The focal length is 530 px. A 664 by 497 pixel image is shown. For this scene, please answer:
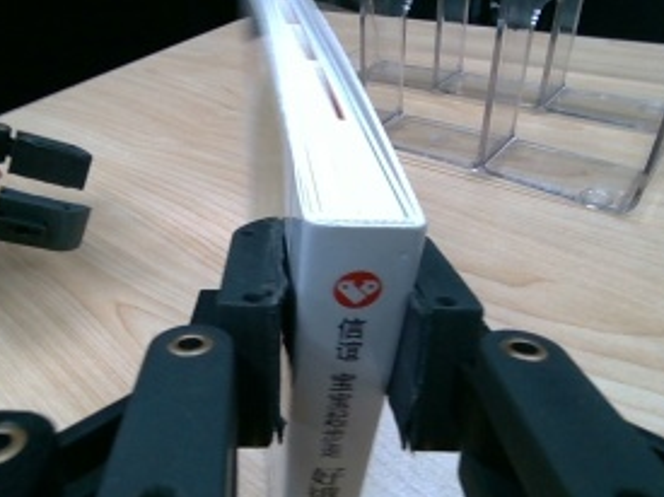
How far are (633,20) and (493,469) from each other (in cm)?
177.7

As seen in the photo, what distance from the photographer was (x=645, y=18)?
1497 millimetres

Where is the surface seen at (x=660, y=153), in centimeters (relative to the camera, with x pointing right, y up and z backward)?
(15.3, 4.5, -26.0)

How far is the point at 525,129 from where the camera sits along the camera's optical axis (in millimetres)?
360

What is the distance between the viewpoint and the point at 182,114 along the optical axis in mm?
424

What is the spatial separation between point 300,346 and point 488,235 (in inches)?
8.13

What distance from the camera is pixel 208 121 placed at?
16.04 inches

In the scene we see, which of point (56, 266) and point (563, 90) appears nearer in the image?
point (56, 266)

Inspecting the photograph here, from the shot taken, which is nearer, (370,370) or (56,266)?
(370,370)

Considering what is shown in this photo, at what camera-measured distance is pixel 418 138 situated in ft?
1.162

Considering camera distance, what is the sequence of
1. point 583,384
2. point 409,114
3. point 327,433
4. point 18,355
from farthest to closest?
1. point 409,114
2. point 18,355
3. point 327,433
4. point 583,384

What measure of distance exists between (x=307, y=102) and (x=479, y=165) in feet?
0.768

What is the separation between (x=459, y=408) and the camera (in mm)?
79

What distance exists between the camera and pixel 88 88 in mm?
497

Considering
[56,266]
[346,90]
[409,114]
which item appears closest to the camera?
[346,90]

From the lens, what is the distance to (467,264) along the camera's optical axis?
0.836 ft

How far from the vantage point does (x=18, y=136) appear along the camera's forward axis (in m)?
0.262

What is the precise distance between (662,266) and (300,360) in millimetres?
221

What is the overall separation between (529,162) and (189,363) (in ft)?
0.969

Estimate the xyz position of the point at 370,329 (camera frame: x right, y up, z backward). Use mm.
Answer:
(6, -12, -82)

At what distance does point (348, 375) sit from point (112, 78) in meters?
0.519

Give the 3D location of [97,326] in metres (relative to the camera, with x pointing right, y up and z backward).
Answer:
(-0.109, -0.037, -0.235)

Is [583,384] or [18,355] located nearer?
[583,384]
